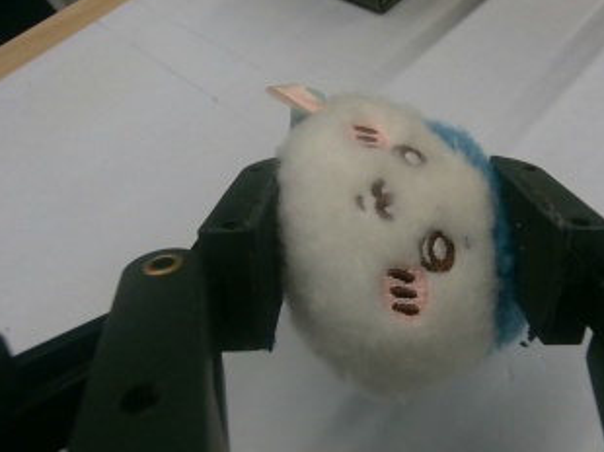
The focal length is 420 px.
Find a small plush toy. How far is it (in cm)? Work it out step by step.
Location: (396, 240)
Edges: (283, 246), (504, 224)
Apparent span = √((504 - 283)² + (246 - 224)²) = 222 px
Real span ≈ 4.9 cm
Depth = focal length · real span / apparent span = 420 · 4.9 / 222 = 9.3 cm
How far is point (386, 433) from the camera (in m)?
0.13
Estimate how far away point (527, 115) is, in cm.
18.2
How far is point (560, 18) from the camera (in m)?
0.21
